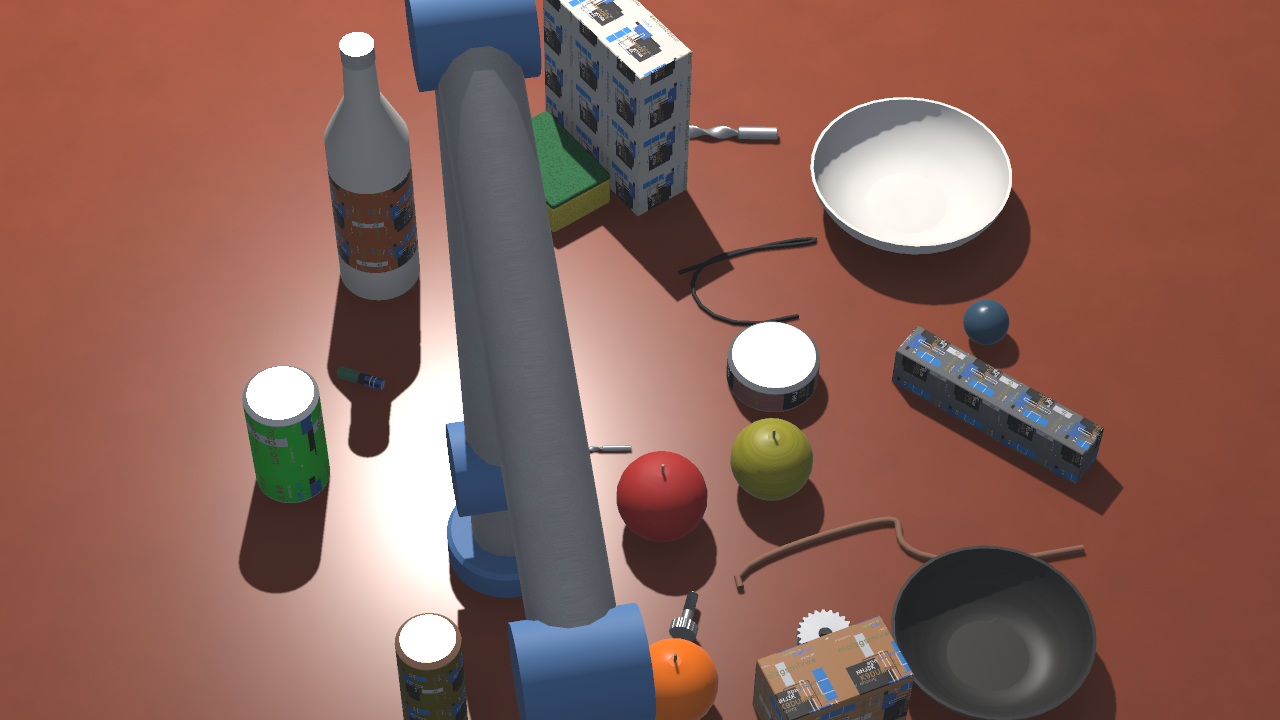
Judging by eye, the bowl seen at (994,633) is 7.2ft from the camera.
From the lens, the box seen at (836,678) is about 6.8ft away.
The can seen at (773,366) appears at a camera distance of 7.6ft.
Of the spot at pixel (659,68) and the spot at pixel (533,635), the one sitting further away is the spot at pixel (659,68).
The range from the camera to the spot at pixel (1245,313) is 7.9ft.
The camera sees the spot at pixel (787,440) at a depth of 7.3ft.
The straight-line distance between the can seen at (773,366) and the box seen at (836,678) is 1.2ft.
